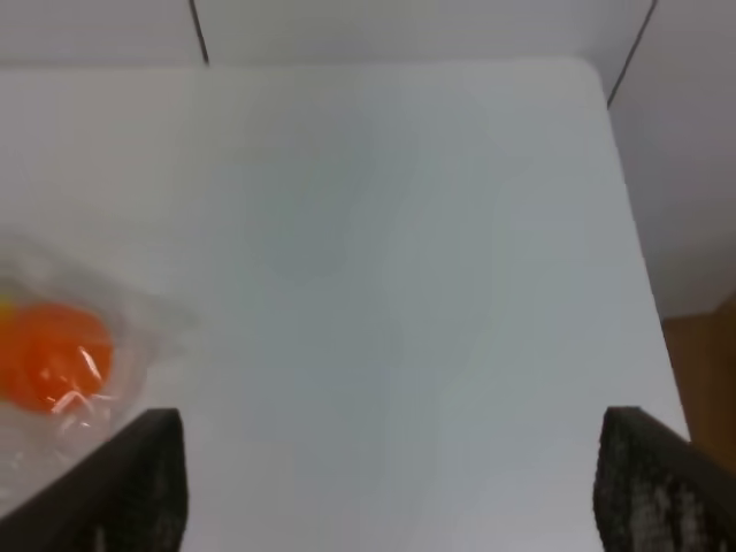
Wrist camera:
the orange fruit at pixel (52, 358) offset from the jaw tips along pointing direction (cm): 34
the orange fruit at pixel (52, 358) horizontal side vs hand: left
